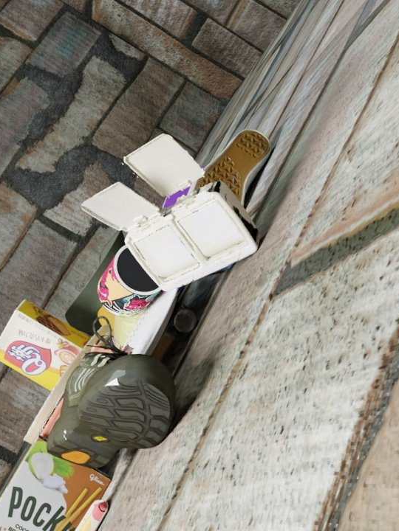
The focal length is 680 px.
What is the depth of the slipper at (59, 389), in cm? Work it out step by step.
Opposite edges: (108, 327), (27, 443)
Physical size across the line of sight: about 22.8 cm
Apparent size = sqrt((108 - 27)^2 + (443 - 327)^2) = 141 px
Distance from the camera = focal length * physical size / apparent size = 680 * 22.8 / 141 = 110.0 cm
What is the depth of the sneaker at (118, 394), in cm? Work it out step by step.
Opposite edges: (138, 353), (95, 469)
Physical size across the line of sight: about 13.5 cm
Apparent size = sqrt((138 - 95)^2 + (469 - 353)^2) = 124 px
Distance from the camera = focal length * physical size / apparent size = 680 * 13.5 / 124 = 74.0 cm
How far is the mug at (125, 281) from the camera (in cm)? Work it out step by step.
Opposite edges: (108, 263), (145, 308)
Physical size across the line of sight: about 8.6 cm
Apparent size = sqrt((145 - 108)^2 + (308 - 263)^2) = 58 px
Distance from the camera = focal length * physical size / apparent size = 680 * 8.6 / 58 = 100.8 cm
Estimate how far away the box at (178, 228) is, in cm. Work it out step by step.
Opposite edges: (83, 211), (247, 212)
Physical size across the line of sight: about 19.0 cm
Apparent size = sqrt((247 - 83)^2 + (212 - 211)^2) = 164 px
Distance from the camera = focal length * physical size / apparent size = 680 * 19.0 / 164 = 78.8 cm
